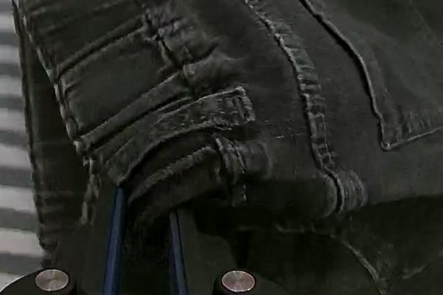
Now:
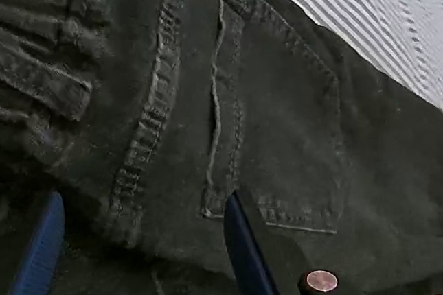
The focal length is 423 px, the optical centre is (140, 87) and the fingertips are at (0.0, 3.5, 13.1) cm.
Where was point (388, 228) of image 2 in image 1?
out of view
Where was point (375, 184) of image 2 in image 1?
out of view
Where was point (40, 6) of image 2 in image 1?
[154, 81]
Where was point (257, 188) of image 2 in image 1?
[405, 105]
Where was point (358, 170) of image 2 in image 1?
out of view
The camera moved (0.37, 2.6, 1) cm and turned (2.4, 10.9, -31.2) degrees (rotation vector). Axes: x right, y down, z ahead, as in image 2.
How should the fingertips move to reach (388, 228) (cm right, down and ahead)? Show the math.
Same point in image 1: out of view, so can't triangulate
Estimated depth ≈ 24.6 cm
Right of the camera ≈ 17.2 cm
Down from the camera ≈ 9.8 cm
From the fingertips = (right, down, depth) − fingertips = (17.2, 9.8, 24.6) − (0.0, 3.5, 13.1) = (17.2, 6.3, 11.5) cm
Would closing now pinch that exact spot? no
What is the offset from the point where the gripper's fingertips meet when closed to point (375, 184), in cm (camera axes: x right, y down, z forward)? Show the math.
Same point in image 1: out of view, so can't triangulate
Estimated depth ≈ 25.5 cm
Right of the camera ≈ 16.2 cm
Down from the camera ≈ 6.7 cm
From the fingertips = (right, down, depth) − fingertips = (16.2, 6.7, 25.5) − (0.0, 3.5, 13.1) = (16.2, 3.2, 12.4) cm
Would closing now pinch that exact spot? no
